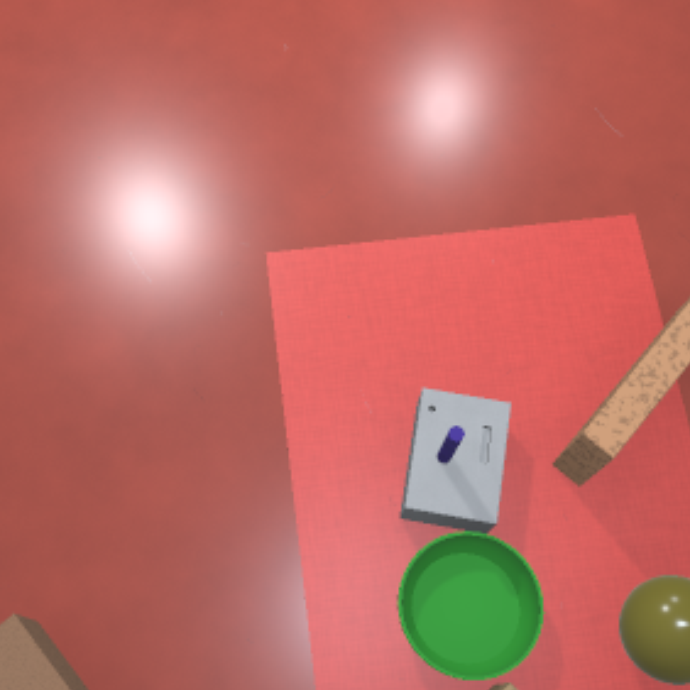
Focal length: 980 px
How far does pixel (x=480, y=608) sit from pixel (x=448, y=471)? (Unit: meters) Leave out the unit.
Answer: 0.082
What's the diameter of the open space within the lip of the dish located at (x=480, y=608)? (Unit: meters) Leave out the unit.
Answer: 0.078
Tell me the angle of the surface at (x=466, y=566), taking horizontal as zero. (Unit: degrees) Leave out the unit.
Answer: 2
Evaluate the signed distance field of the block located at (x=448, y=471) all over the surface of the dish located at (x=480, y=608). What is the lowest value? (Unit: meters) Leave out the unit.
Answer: 0.005
